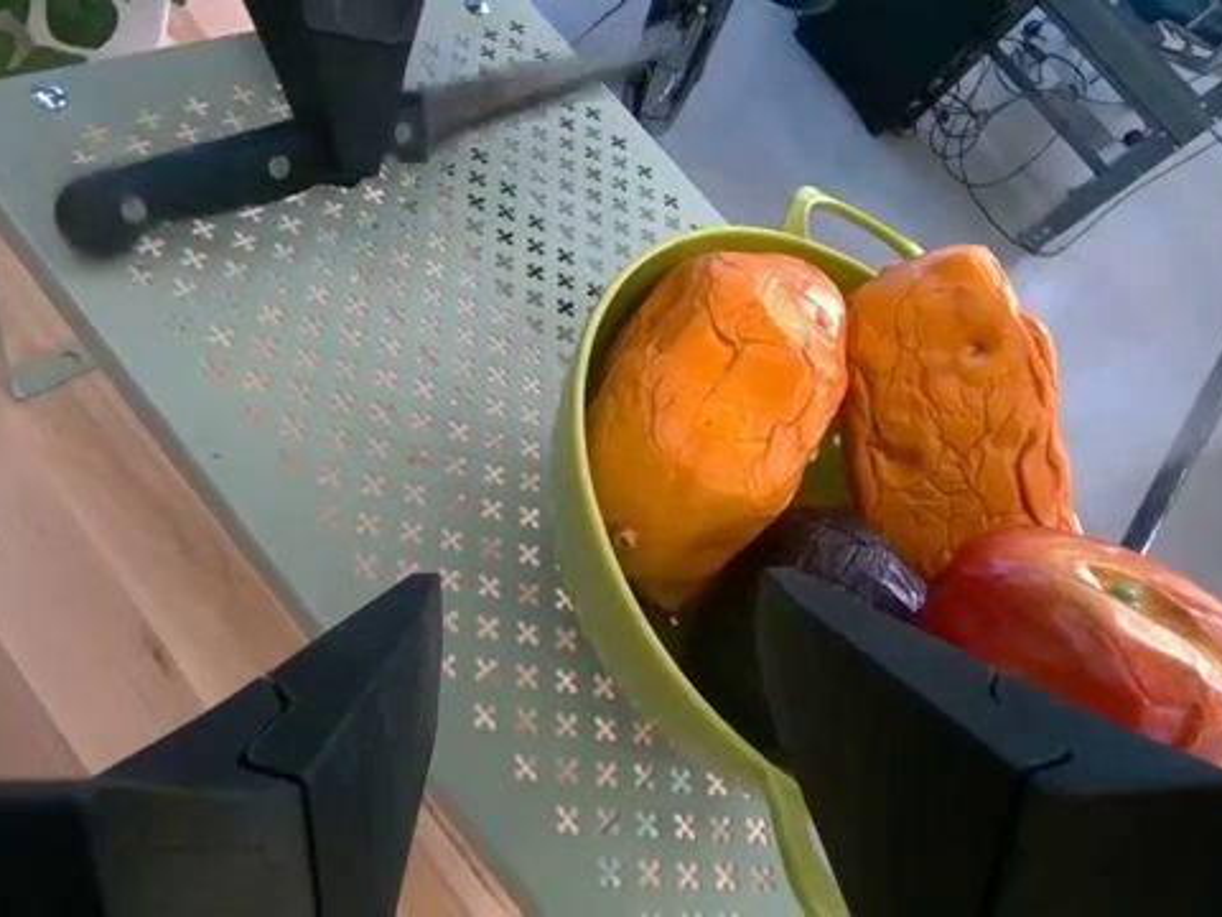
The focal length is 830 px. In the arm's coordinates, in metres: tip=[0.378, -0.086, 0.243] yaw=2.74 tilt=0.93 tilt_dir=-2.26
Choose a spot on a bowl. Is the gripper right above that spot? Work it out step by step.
Bowl: at (625, 638)
Spot straight below the gripper: (424, 744)
Offset right in the picture ≈ 0.024 m
Offset up in the picture ≈ 0.011 m
Picture right, in the arm's axes = (cos(yaw), sin(yaw)) = (cos(2.74), sin(2.74)) = (-0.920, 0.391)
Picture up, in the arm's axes = (-sin(yaw), cos(yaw)) = (-0.391, -0.920)
Move = offset right * picture right + offset up * picture up = 0.024 * (-0.920, 0.391) + 0.011 * (-0.391, -0.920) = (-0.026, -0.001) m
Target = tip + move = (0.378, -0.086) + (-0.026, -0.001) = (0.352, -0.087) m
Length of the move = sqrt((-0.026)^2 + (-0.001)^2) = 0.026 m
Lined up (within 0.02 m)? 0.026 >= 0.02, so no
